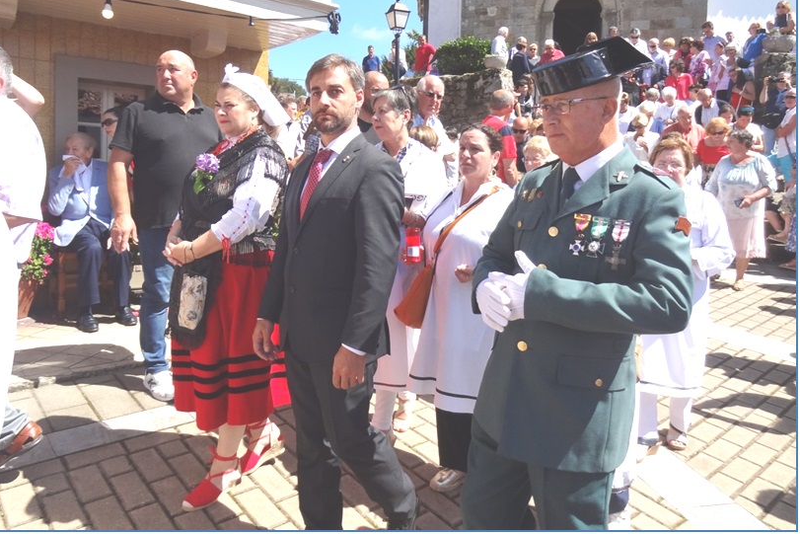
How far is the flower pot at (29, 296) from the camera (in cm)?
534.8
